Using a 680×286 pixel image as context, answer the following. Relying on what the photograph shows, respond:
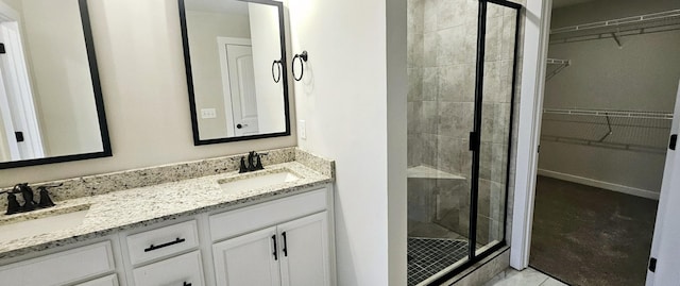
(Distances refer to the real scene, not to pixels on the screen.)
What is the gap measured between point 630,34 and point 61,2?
16.1ft

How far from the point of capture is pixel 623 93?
344 cm

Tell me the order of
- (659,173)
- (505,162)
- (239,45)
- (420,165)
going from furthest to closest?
(659,173)
(420,165)
(505,162)
(239,45)

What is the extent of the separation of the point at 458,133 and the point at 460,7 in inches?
37.4

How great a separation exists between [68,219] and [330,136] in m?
1.30

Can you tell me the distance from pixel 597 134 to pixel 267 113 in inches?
162

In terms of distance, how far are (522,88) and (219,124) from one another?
1.94m

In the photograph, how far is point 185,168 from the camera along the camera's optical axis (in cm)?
174

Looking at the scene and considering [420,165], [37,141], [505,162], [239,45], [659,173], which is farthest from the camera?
[659,173]

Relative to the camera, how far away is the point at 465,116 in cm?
227

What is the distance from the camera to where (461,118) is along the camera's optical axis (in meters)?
2.34

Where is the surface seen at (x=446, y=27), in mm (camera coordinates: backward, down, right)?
(-2424, -937, 864)

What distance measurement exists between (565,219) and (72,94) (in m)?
3.97

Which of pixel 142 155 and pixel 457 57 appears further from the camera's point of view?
pixel 457 57

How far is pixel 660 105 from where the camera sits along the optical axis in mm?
3184

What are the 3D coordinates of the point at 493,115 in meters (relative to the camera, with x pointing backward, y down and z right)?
(-2.12, -0.20, 1.09)

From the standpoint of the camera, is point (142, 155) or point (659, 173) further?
point (659, 173)

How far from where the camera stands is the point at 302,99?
1.94 m

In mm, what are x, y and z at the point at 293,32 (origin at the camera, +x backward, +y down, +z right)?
(-1908, -704, -295)

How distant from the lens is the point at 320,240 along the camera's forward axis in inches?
66.9

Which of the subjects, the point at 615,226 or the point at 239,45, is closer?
the point at 239,45

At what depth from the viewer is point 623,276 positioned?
2057mm

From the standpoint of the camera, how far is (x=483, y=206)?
89.4 inches
